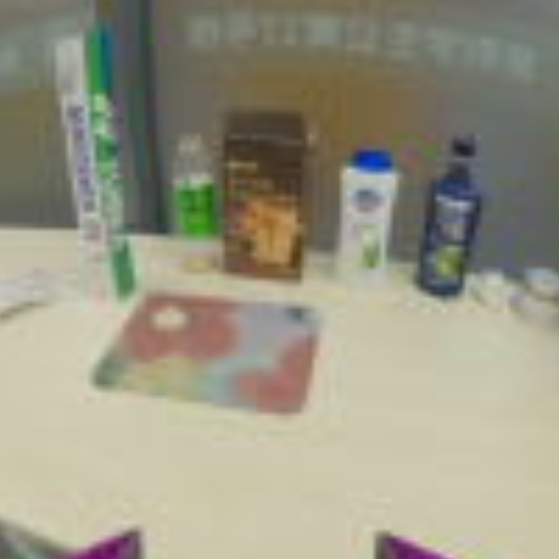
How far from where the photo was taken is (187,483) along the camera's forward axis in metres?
0.42

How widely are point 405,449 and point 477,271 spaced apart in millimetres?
522

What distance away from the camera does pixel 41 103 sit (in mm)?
897

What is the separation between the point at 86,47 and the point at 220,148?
0.40 metres

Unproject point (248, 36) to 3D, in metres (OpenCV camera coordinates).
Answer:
(-0.048, -0.425, 0.772)

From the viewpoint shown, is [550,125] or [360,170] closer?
[360,170]

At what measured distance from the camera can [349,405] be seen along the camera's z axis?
52.2 cm

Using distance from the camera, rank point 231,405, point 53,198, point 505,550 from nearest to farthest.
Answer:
point 505,550 < point 231,405 < point 53,198

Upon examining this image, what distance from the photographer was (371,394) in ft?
1.76

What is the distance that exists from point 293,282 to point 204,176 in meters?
0.21

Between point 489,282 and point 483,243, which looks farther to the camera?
point 483,243

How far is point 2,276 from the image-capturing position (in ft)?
2.53

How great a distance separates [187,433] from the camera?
0.48m

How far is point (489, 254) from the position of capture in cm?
86.3

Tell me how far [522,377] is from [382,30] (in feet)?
1.88

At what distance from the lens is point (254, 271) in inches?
29.21

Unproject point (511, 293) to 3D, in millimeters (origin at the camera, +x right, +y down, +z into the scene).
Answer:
(367, 11, 717)

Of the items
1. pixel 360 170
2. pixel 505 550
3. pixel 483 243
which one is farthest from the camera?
pixel 483 243

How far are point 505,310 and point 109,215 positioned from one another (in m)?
0.59

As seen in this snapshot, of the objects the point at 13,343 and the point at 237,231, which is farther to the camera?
the point at 237,231

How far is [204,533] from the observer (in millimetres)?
378

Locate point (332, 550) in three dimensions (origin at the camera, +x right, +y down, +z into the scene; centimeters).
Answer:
(4.7, 22.6, 36.6)

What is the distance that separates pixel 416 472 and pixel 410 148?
0.56 meters
